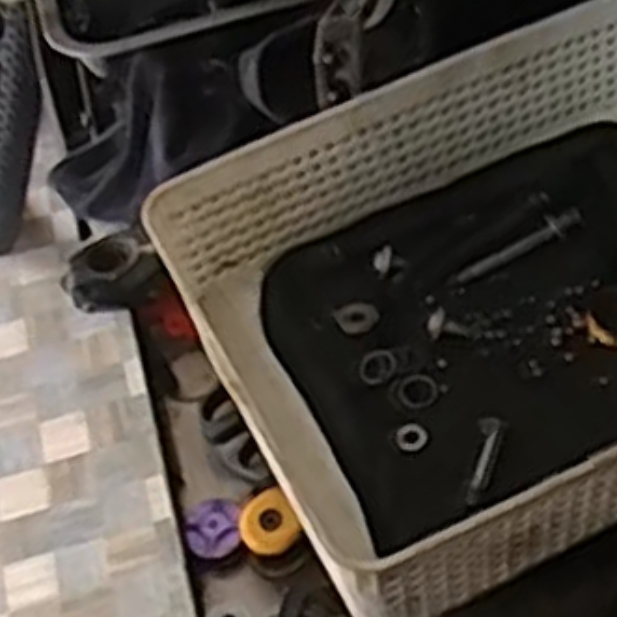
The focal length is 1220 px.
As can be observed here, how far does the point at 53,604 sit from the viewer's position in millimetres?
1561

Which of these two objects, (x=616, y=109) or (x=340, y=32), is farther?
(x=616, y=109)

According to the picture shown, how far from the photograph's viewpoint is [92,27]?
0.75 m

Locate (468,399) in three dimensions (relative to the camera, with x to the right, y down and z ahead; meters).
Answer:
(0.079, 0.045, 0.603)

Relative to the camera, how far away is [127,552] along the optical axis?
1594mm

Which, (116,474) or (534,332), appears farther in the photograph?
(116,474)

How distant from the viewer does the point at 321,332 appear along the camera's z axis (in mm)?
637

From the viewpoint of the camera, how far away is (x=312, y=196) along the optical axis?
66.8 cm

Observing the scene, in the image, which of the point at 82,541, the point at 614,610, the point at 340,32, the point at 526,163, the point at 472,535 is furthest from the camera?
the point at 82,541

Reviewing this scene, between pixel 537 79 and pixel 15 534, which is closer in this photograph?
pixel 537 79

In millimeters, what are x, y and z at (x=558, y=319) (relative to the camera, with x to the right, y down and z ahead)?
(128, 6, 623)

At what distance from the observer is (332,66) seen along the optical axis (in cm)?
63.7

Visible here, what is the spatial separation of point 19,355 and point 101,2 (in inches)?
44.53

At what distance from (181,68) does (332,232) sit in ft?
0.52

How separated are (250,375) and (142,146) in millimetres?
161

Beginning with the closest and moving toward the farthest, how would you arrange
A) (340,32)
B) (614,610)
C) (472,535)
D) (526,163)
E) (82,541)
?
(472,535) < (614,610) < (340,32) < (526,163) < (82,541)

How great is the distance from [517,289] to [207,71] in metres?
0.26

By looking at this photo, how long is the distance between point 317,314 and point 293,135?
3.75 inches

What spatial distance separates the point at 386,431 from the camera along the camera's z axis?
0.61 metres

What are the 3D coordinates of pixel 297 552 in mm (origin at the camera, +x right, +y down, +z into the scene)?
(-5, 122, 620)

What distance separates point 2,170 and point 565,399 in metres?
1.22

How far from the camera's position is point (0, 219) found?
1.73m

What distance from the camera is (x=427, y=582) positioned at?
1.663ft
